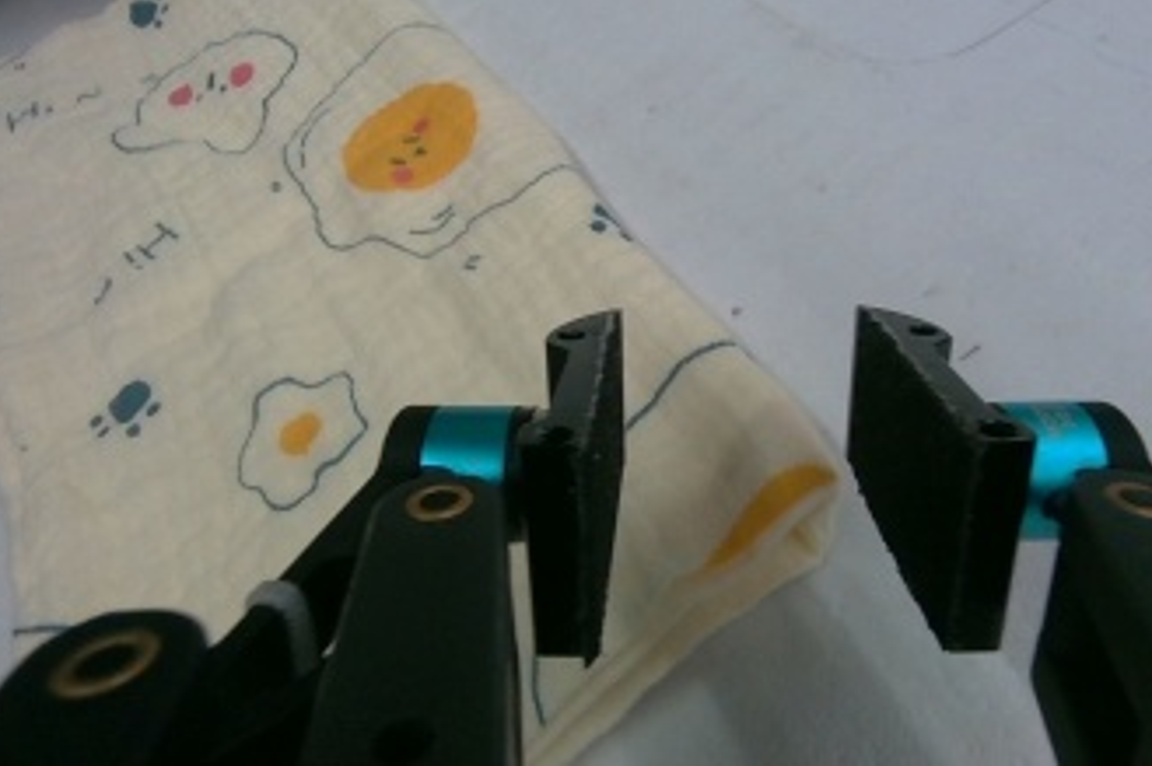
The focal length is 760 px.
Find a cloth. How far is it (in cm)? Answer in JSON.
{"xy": [288, 232], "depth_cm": 19.4}
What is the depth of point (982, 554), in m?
0.07
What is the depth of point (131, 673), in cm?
5.1
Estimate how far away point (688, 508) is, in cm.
12.3
